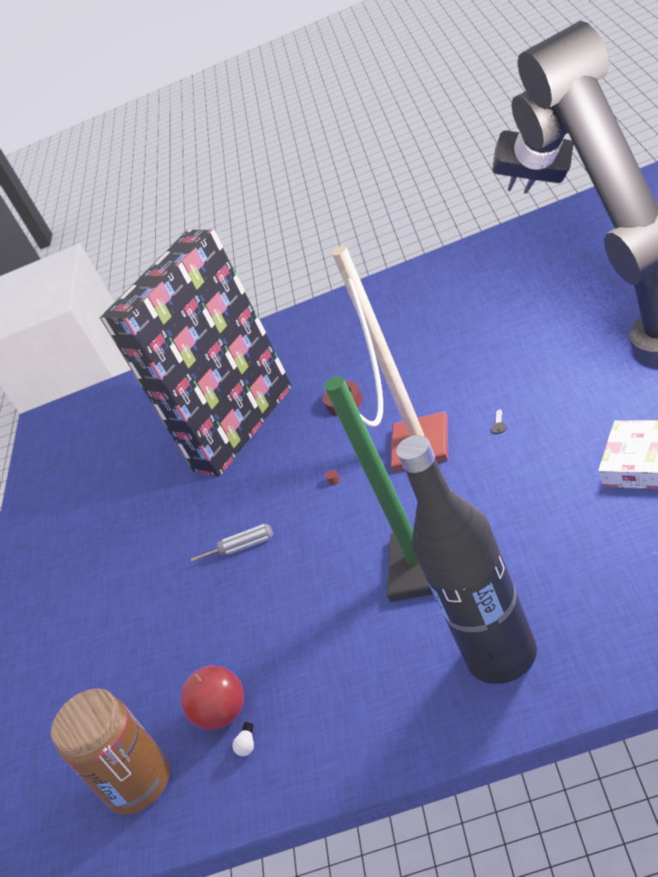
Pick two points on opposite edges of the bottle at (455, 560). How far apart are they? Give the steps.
Physical size ≈ 7.3 cm
Endpoints: (425, 575), (496, 542)
Size in pixels = √((496 − 425)² + (575 − 542)²) = 78 px
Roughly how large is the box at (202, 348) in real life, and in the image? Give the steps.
Physical size ≈ 29.1 cm
Endpoints: (151, 265), (254, 433)
Size in pixels = √((254 − 151)² + (433 − 265)²) = 197 px
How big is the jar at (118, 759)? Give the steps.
Physical size ≈ 14.1 cm
Endpoints: (66, 702), (155, 799)
Size in pixels = √((155 − 66)² + (799 − 702)²) = 132 px
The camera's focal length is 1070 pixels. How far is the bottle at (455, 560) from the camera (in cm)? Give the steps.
Distance from the camera = focal length × physical size ÷ size in pixels = 1070 × 7.3 ÷ 78 = 100.1 cm
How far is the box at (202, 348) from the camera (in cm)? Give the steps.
Distance from the camera = focal length × physical size ÷ size in pixels = 1070 × 29.1 ÷ 197 = 158.1 cm
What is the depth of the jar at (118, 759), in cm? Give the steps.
Distance from the camera = focal length × physical size ÷ size in pixels = 1070 × 14.1 ÷ 132 = 114.3 cm
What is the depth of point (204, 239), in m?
1.45
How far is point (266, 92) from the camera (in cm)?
471.5
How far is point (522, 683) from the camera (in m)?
1.08
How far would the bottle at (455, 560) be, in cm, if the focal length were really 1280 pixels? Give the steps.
Distance from the camera = focal length × physical size ÷ size in pixels = 1280 × 7.3 ÷ 78 = 119.8 cm
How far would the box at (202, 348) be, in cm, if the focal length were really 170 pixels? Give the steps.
Distance from the camera = focal length × physical size ÷ size in pixels = 170 × 29.1 ÷ 197 = 25.1 cm
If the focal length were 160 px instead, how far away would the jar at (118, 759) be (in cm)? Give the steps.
Distance from the camera = focal length × physical size ÷ size in pixels = 160 × 14.1 ÷ 132 = 17.1 cm
